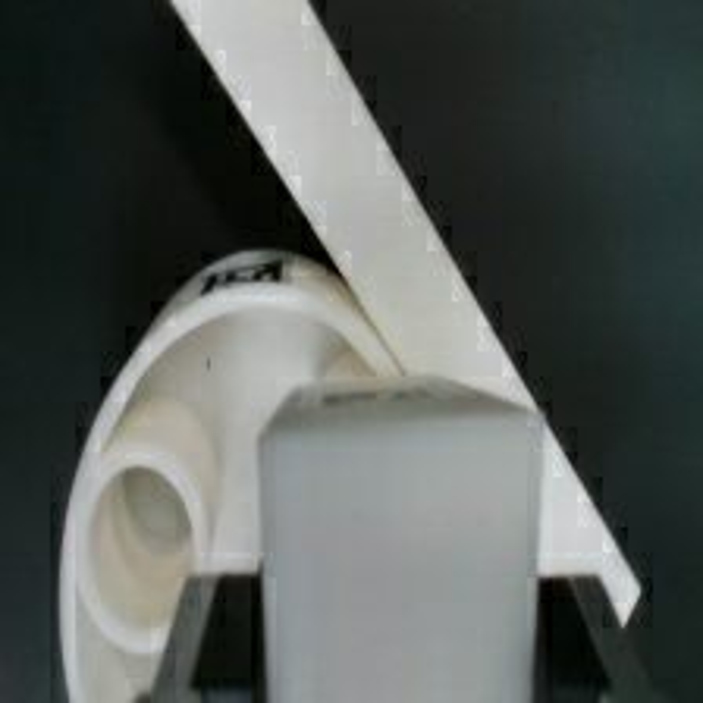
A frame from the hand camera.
<question>Which is the closer of the two, the spot at pixel column 610, row 127 or the leg at column 403, row 535?</question>
<answer>leg at column 403, row 535</answer>
<question>Say the depth of the seat at column 189, row 440. Give it in centimeters. Digits only.</question>
<answer>13.9</answer>
<question>In this image, which is closer: the spot at pixel column 17, row 108 or the socket at column 142, row 535?</question>
<answer>spot at pixel column 17, row 108</answer>
<question>i need the depth for the spot at pixel column 268, row 133
Give it in centimeters. Digits only.</question>
<answer>11.6</answer>
<question>Checking: how far is the spot at pixel column 660, row 76 from my camera right now in centimeters? Digits only.</question>
<answer>16.4</answer>
